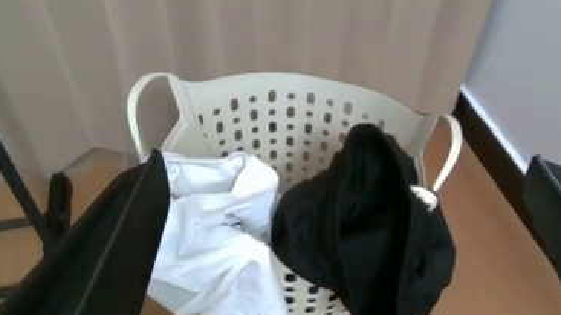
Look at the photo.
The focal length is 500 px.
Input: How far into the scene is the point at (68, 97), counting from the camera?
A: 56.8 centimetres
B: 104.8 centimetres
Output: B
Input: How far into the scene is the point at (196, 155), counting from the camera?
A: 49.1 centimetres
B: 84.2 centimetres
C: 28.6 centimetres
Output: B
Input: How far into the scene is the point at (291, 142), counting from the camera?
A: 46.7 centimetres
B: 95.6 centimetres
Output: B
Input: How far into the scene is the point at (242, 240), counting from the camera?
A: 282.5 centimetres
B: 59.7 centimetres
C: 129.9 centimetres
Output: B
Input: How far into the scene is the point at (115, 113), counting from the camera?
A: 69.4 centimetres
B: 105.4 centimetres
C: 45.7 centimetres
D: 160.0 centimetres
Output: B
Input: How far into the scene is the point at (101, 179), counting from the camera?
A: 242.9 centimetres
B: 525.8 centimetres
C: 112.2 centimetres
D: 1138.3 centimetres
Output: C
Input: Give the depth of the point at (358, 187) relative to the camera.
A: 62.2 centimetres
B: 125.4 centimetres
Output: A
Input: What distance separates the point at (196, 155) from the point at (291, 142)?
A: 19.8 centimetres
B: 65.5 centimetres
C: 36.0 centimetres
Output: A
